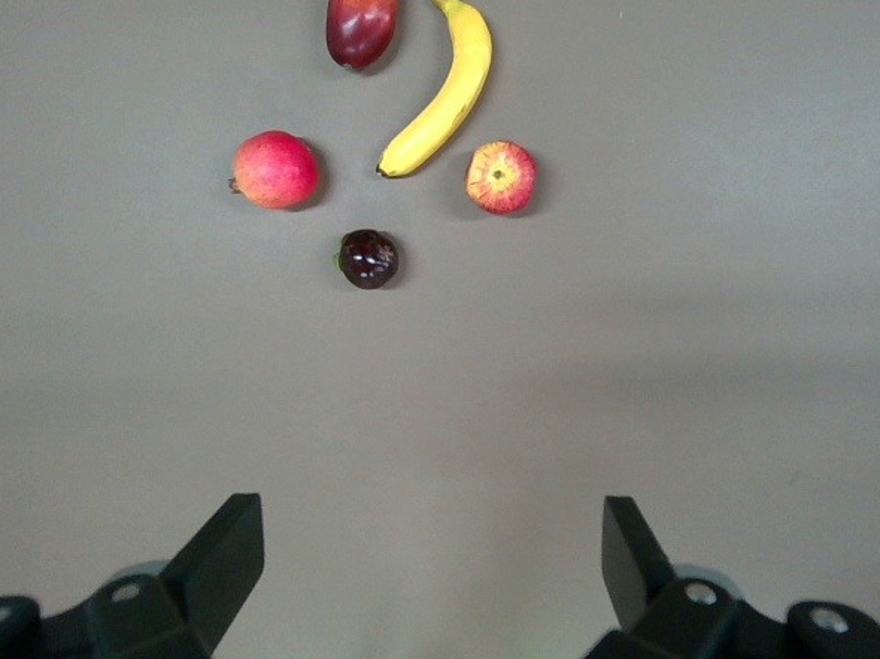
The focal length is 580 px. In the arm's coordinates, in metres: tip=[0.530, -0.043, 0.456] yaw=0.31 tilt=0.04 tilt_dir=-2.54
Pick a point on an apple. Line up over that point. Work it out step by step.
Apple: pixel (501, 176)
Going straight down, the gripper lands at: (476, 322)
Gap right in the picture ~ 0.027 m
Gap up in the picture ~ 0.145 m
Picture right, in the arm's axes = (cos(yaw), sin(yaw)) = (cos(0.31), sin(0.31)) = (0.952, 0.305)
Picture up, in the arm's axes = (-sin(yaw), cos(yaw)) = (-0.305, 0.952)
Move = gap right * picture right + gap up * picture up = 0.027 * (0.952, 0.305) + 0.145 * (-0.305, 0.952) = (-0.019, 0.146) m
Goal = tip + move = (0.530, -0.043) + (-0.019, 0.146) = (0.511, 0.103) m
Distance to move = sqrt((-0.019)**2 + 0.146**2) = 0.147 m
Lined up already (within 0.02 m)? 0.147 >= 0.02, so no
